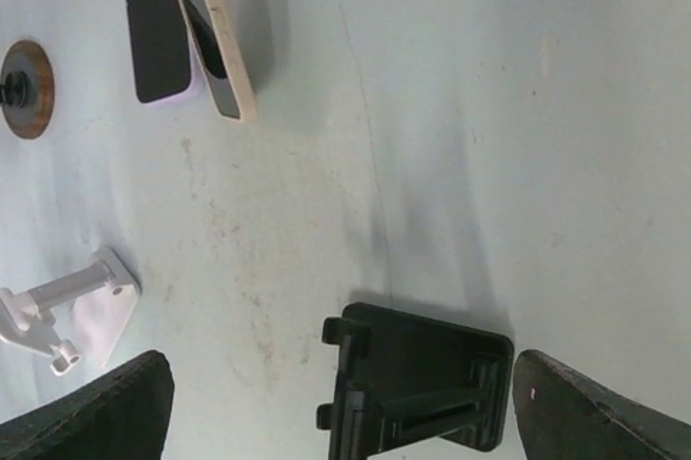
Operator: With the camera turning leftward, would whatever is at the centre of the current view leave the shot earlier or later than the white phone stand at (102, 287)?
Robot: earlier
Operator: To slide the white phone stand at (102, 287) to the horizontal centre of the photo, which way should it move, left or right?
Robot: right
